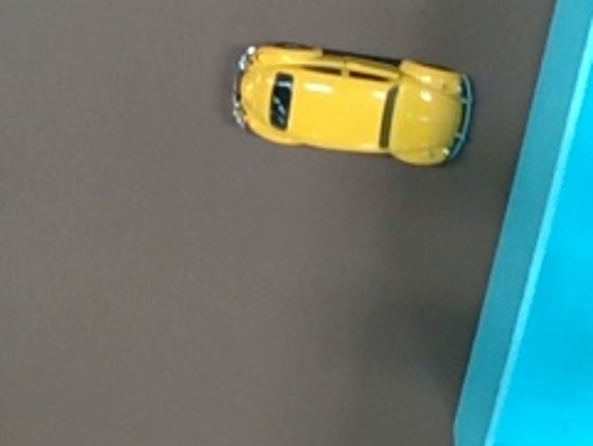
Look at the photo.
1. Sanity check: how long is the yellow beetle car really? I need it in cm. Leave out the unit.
11.1
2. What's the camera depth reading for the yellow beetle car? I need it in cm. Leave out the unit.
42.6
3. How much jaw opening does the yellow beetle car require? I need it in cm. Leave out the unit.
4.3
